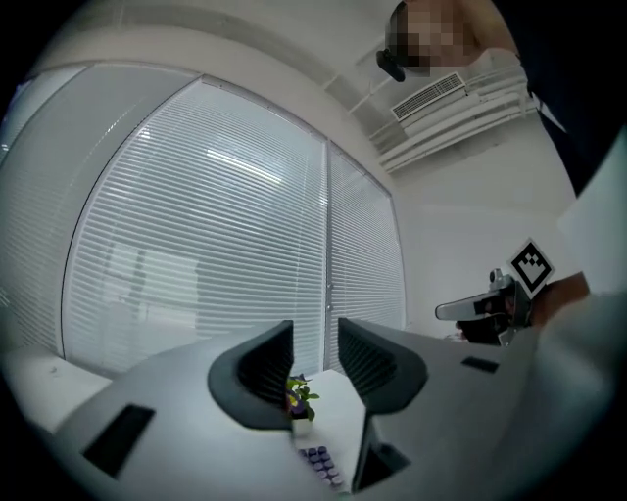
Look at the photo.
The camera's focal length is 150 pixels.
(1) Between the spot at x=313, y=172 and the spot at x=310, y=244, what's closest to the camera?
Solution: the spot at x=310, y=244
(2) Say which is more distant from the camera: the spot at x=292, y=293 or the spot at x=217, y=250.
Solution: the spot at x=292, y=293
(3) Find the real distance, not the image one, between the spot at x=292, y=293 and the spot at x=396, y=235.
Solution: 1.314 m
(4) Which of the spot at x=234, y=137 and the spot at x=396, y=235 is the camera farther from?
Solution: the spot at x=396, y=235
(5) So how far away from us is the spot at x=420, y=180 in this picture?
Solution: 1.536 m
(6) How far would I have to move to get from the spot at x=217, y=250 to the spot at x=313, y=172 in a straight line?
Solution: 0.681 m
